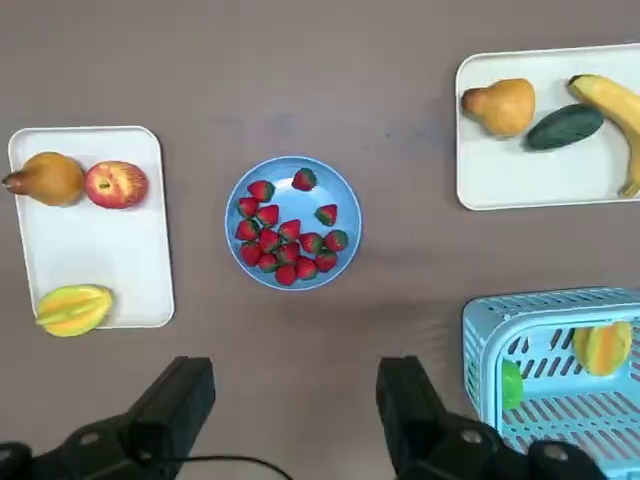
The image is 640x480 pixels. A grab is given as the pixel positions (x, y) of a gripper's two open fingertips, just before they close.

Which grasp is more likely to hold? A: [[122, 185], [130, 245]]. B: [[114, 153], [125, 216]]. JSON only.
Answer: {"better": "B", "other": "finger_hits_object"}

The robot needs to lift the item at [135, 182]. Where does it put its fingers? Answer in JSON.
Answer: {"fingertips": [[115, 154], [122, 215]]}

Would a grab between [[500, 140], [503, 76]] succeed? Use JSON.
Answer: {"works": true}

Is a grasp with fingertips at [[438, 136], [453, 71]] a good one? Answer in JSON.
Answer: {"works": false, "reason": "misses"}

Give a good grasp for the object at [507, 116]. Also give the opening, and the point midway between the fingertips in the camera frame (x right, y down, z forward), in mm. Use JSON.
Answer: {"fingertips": [[498, 141], [501, 75]], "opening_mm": 86, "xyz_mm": [242, -185, 526]}

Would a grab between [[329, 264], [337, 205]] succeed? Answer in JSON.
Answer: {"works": false, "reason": "too_narrow"}

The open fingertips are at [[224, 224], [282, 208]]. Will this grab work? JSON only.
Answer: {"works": true}

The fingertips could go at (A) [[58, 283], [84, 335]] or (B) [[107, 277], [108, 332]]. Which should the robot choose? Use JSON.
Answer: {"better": "A", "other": "slips"}

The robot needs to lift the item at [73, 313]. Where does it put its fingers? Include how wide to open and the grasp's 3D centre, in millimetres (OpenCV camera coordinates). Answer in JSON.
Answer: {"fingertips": [[75, 278], [82, 336]], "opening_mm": 90, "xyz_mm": [-365, 96, 574]}

